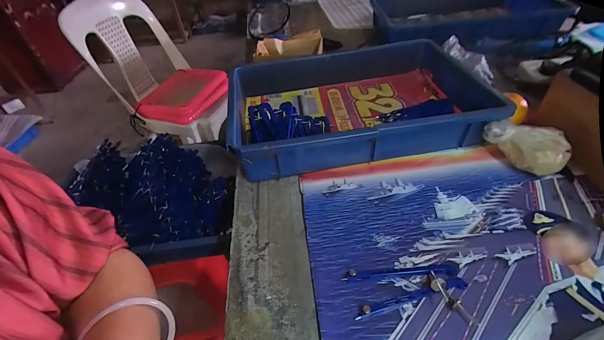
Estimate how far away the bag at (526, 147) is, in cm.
43.1
